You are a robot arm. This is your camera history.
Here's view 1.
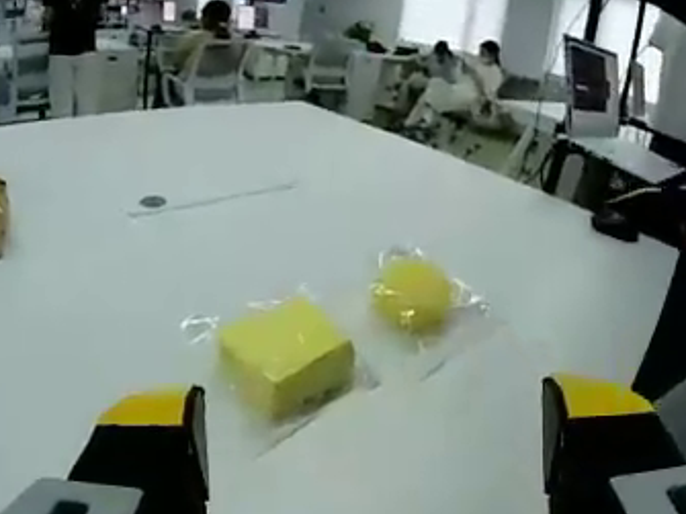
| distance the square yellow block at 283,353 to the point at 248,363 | 2.8 centimetres |
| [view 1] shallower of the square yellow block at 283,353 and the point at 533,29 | The square yellow block at 283,353 |
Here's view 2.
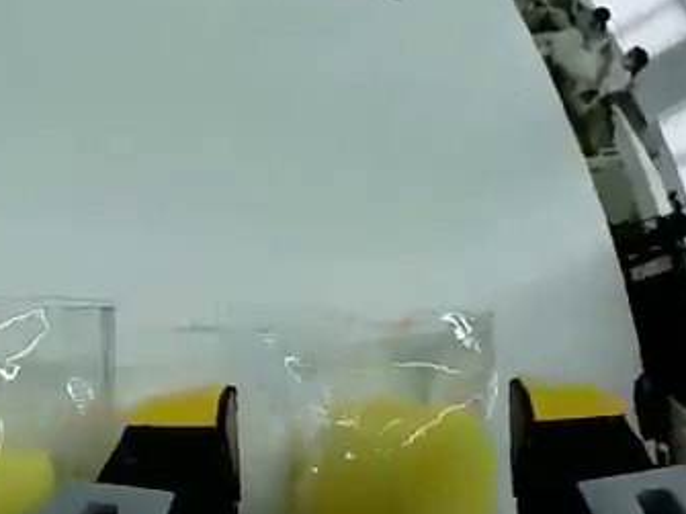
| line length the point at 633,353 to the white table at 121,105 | 62.8 centimetres |
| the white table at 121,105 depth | 13.4 centimetres |
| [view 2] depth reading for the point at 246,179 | 16.4 centimetres |
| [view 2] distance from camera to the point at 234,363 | 13.9 centimetres |
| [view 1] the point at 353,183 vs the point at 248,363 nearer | The point at 248,363 |
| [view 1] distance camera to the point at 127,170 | 67.2 centimetres |
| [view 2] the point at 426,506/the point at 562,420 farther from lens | The point at 426,506 |
